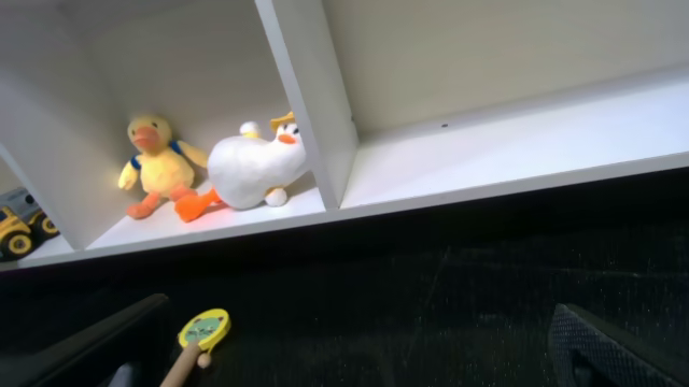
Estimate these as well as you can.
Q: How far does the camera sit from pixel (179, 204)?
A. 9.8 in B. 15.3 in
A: B. 15.3 in
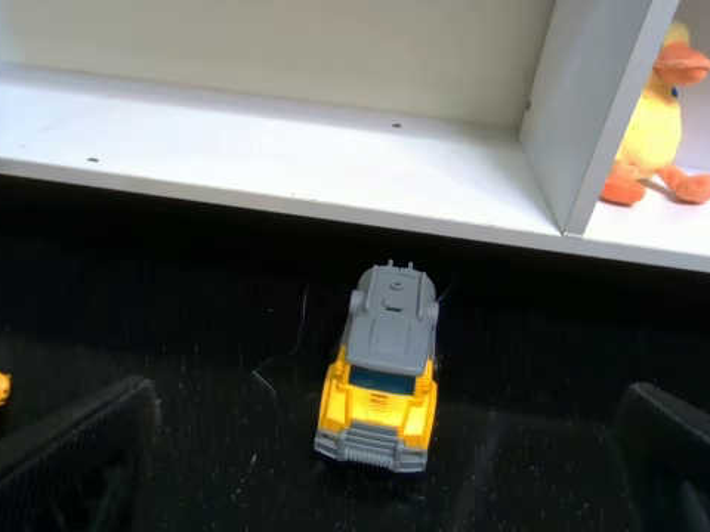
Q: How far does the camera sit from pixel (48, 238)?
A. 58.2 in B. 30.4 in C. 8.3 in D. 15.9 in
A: D. 15.9 in
